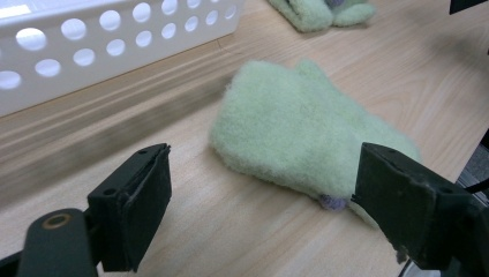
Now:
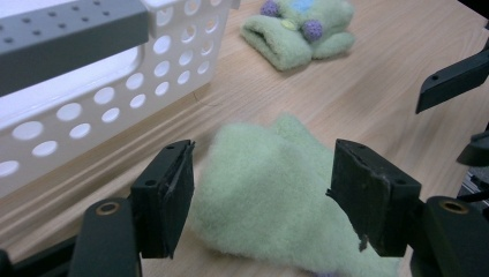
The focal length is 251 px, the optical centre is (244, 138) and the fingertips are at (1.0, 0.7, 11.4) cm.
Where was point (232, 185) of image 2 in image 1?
[255, 107]
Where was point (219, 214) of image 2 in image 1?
[241, 129]
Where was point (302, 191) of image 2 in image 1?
[320, 122]
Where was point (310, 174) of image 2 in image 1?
[328, 109]
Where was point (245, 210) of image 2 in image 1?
[265, 130]
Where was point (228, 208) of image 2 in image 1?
[250, 126]
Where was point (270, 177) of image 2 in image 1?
[290, 106]
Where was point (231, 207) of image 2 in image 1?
[252, 125]
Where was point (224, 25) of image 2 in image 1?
out of view
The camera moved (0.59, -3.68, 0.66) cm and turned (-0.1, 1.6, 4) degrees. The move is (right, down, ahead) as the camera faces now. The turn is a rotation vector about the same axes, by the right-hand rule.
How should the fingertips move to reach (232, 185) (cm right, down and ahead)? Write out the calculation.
Same point in image 1: (255, 107)
Lens distortion: small
Without the rotation = (255, 107) rotated by (0.1, -1.6, -4) degrees = (246, 106)
Shift in y = 106 − 185 = -79 px
Pixels from centre = 106 − 138 = -32 px
Depth = (focal length × move down − pixels from centre × move ahead) ÷ shift = (251 × (-3.68) − (-32) × 0.66) ÷ (-79) = (-923.68 − (-21.12)) ÷ (-79) = -902.56 ÷ (-79) = 11.4 cm
Right of the camera = (x − centre x) × depth ÷ focal length = (232 − 244) × 11.4 ÷ 251 = -0.5 cm
Down from the camera = (y − centre y) × depth ÷ focal length = (185 − 138) × 11.4 ÷ 251 = 2.1 cm
Offset = (right, down, depth) − fingertips = (-0.5, 2.1, 11.4) − (1.0, 0.7, 11.4) = (-1.5, 1.4, 0.0) cm
Between the fingers? maybe
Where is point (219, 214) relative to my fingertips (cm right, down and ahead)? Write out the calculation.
Same point in image 1: (241, 129)
Lens distortion: small
Without the rotation = (241, 129) rotated by (0.1, -1.6, -4) degrees = (233, 129)
Shift in y = 129 − 214 = -85 px
Pixels from centre = 129 − 138 = -9 px
Depth = (focal length × move down − pixels from centre × move ahead) ÷ shift = (251 × (-3.68) − (-9) × 0.66) ÷ (-85) = (-923.68 − (-5.94)) ÷ (-85) = -917.74 ÷ (-85) = 10.8 cm
Right of the camera = (x − centre x) × depth ÷ focal length = (219 − 244) × 10.8 ÷ 251 = -1.1 cm
Down from the camera = (y − centre y) × depth ÷ focal length = (214 − 138) × 10.8 ÷ 251 = 3.3 cm
Offset = (right, down, depth) − fingertips = (-1.1, 3.3, 10.8) − (1.0, 0.7, 11.4) = (-2.1, 2.6, -0.6) cm
Between the fingers? no
